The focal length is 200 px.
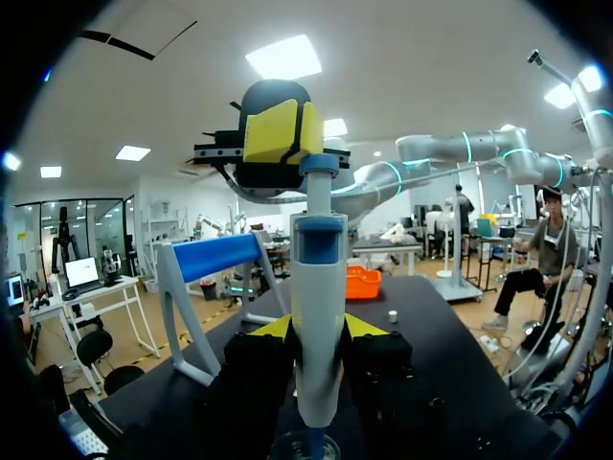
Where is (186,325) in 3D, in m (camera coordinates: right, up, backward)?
(-0.206, -0.135, -0.253)

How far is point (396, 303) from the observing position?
61.6 cm

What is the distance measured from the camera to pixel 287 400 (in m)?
0.258

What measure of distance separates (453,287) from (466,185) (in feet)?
13.853

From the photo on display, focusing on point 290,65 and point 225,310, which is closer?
point 290,65

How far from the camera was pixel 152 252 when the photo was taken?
3238 mm

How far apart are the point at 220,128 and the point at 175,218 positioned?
9.144 feet

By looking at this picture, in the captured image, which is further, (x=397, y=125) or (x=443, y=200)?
(x=443, y=200)

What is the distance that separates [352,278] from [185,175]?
5.308 metres

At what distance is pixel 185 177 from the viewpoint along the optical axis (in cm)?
442.0

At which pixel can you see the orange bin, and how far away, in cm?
[363,285], 67.9 cm

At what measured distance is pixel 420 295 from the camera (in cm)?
64.3

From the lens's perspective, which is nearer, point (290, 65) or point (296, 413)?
point (296, 413)

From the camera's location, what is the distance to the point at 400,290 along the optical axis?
72.0cm

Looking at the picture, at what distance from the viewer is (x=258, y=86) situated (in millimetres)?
144

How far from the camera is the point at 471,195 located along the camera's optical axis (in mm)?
4609

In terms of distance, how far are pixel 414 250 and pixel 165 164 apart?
463.7 cm

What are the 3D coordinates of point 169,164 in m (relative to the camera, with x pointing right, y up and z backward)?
(-3.106, 1.593, -3.237)
